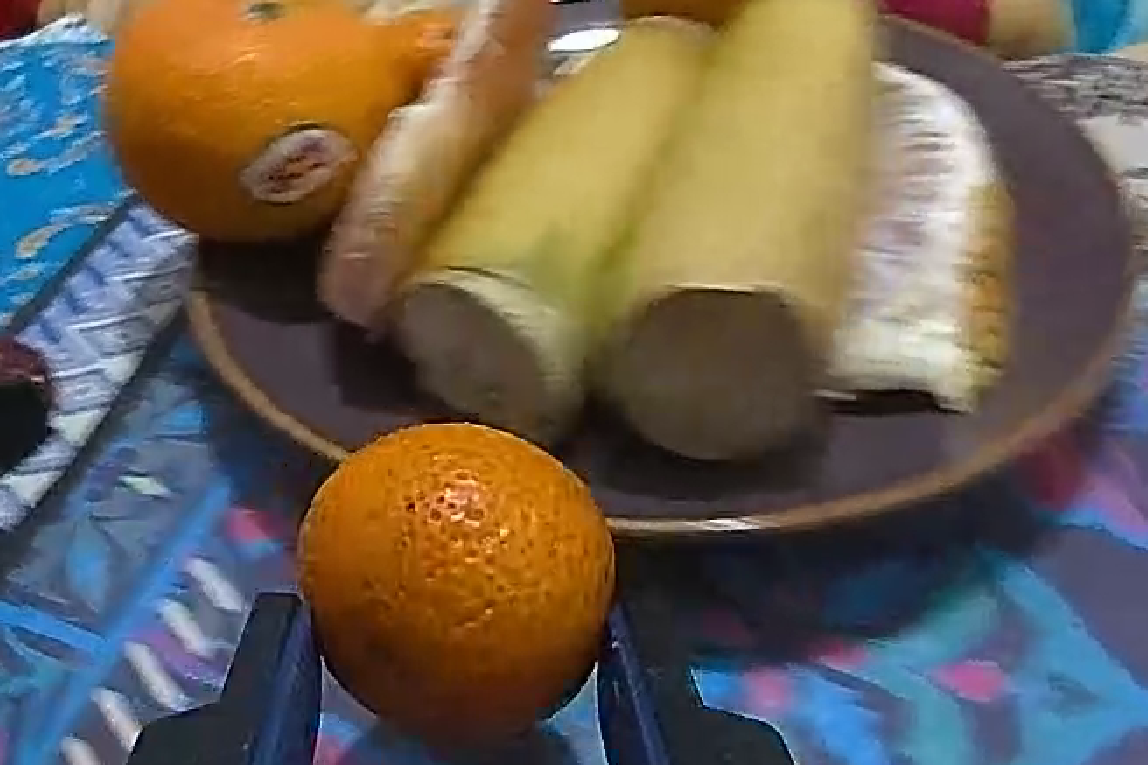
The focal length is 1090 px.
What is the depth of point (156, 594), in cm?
17.9
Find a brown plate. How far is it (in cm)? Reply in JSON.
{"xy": [319, 382], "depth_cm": 19.2}
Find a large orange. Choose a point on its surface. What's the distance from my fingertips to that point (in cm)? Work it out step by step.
Where the fingertips would meet: at (457, 668), depth ~ 12.9 cm
Large orange: at (455, 555), depth ~ 11.1 cm
Ahead = object depth - fingertip depth = 11.1 - 12.9 = -1.8 cm
Right of the fingertips ~ 0.0 cm
Down from the fingertips ~ -1.7 cm
Distance = sqrt(ahead**2 + right**2 + down**2) = sqrt((-1.8)**2 + 0.0**2 + (-1.7)**2) = 2.5 cm
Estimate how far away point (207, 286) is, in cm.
20.7
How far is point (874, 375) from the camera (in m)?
0.168
